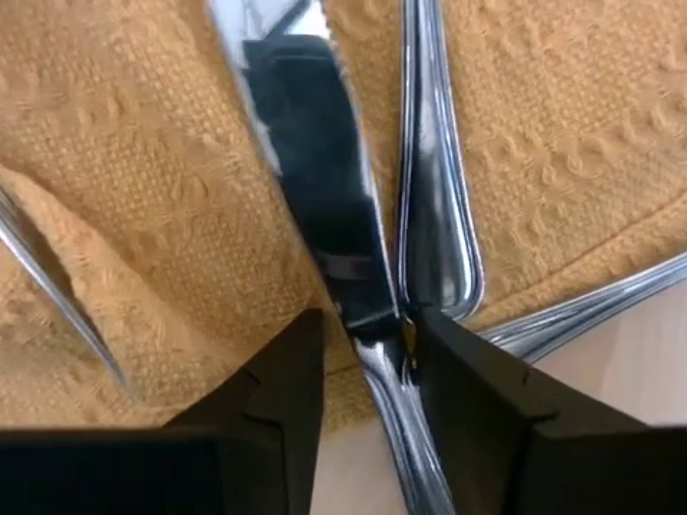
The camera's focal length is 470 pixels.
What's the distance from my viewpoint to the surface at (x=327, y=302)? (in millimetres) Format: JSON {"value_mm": 103}
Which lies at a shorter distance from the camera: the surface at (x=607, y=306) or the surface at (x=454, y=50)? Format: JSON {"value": "surface at (x=454, y=50)"}
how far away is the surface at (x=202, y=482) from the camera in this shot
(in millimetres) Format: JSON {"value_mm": 33}
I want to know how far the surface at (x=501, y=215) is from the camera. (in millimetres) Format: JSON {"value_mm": 102}
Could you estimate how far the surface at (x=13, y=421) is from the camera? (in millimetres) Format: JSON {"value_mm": 99}
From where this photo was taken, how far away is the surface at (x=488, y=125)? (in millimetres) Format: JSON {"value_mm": 97}
